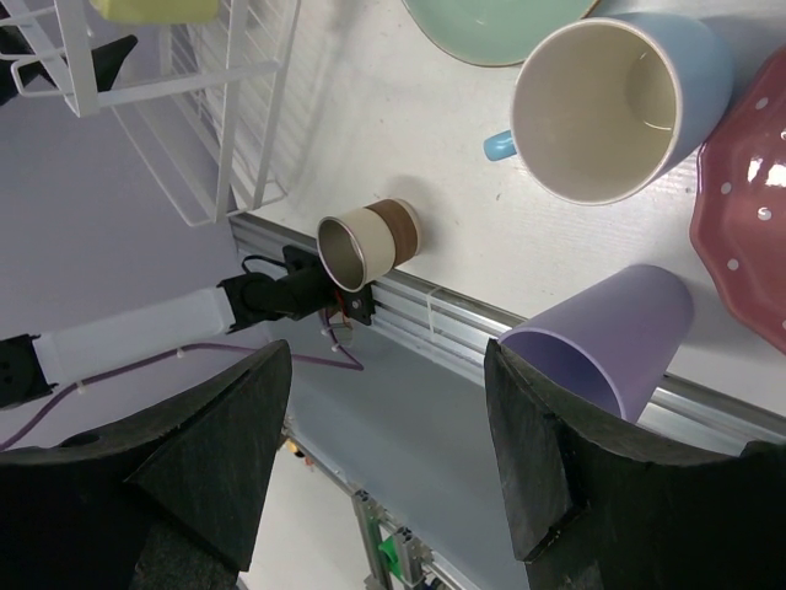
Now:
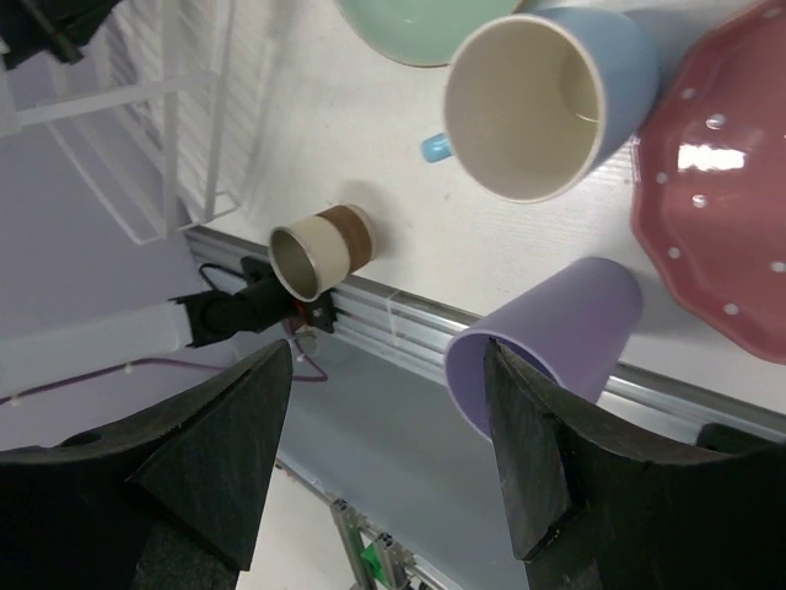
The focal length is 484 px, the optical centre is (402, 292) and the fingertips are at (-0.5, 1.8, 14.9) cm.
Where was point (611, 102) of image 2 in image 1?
[687, 107]
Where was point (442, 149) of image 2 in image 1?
[506, 148]
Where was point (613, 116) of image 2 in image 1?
[687, 122]
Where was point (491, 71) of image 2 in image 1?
[563, 73]
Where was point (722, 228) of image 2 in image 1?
out of view
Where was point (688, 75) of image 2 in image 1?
[764, 85]
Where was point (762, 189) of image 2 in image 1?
out of view
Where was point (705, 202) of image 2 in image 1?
[770, 215]
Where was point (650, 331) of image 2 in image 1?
[701, 343]
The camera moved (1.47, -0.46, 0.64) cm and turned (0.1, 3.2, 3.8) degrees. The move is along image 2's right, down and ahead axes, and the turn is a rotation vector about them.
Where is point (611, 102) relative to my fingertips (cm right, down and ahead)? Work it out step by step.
Match in image 1: (687, 107)
Lens distortion: small
Corrected for the turn = (687, 107) rotated by (-0.1, -3.2, -3.8) degrees = (639, 96)
Parallax in x = 639 - 611 = 28 px
Pixels from centre = 639 - 402 = 237 px
Depth = (focal length * move right - pixels from centre * move ahead) / parallax = (484 * 1.47 - 237 * 0.64) / 28 = (711.48 - 151.68) / 28 = 559.8 / 28 = 20.0 cm
Right of the camera = (x - centre x) * depth / focal length = (611 - 402) * 20.0 / 484 = 8.6 cm
Down from the camera = (y - centre y) * depth / focal length = (102 - 292) * 20.0 / 484 = -7.9 cm
Offset = (right, down, depth) - fingertips = (8.6, -7.9, 20.0) - (-0.5, 1.8, 14.9) = (9.1, -9.7, 5.1) cm
Would the fingertips close on that exact spot? no
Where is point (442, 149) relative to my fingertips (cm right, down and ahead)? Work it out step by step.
Match in image 1: (506, 148)
Lens distortion: small
Corrected for the turn = (506, 148) rotated by (-0.1, -3.2, -3.8) degrees = (468, 145)
Parallax in x = 468 - 442 = 26 px
Pixels from centre = 468 - 402 = 66 px
Depth = (focal length * move right - pixels from centre * move ahead) / parallax = (484 * 1.47 - 66 * 0.64) / 26 = (711.48 - 42.24) / 26 = 669.24 / 26 = 25.7 cm
Right of the camera = (x - centre x) * depth / focal length = (442 - 402) * 25.7 / 484 = 2.1 cm
Down from the camera = (y - centre y) * depth / focal length = (149 - 292) * 25.7 / 484 = -7.6 cm
Offset = (right, down, depth) - fingertips = (2.1, -7.6, 25.7) - (-0.5, 1.8, 14.9) = (2.6, -9.4, 10.8) cm
Would the fingertips close on that exact spot? no
